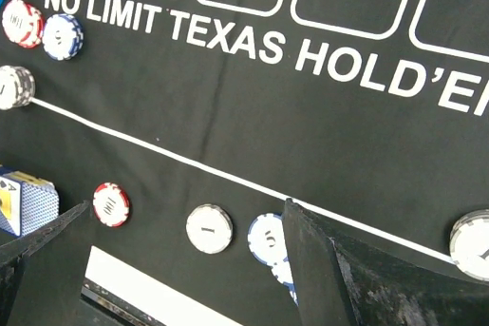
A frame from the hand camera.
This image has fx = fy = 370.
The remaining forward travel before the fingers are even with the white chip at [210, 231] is 7.4 cm.
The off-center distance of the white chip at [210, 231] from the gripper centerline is 1.3 cm right.
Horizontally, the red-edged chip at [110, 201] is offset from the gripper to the left.
